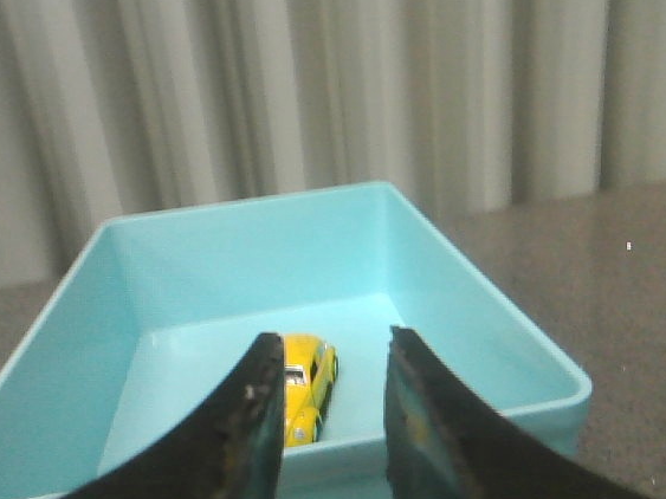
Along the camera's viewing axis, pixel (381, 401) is 390 millimeters out.
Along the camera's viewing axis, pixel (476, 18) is 646 millimeters out.
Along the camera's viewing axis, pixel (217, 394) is 86 millimeters out.
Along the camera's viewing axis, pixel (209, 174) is 644 millimeters out.
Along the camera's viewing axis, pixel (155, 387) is 428 millimeters out.
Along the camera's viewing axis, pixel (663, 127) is 747 millimeters out.
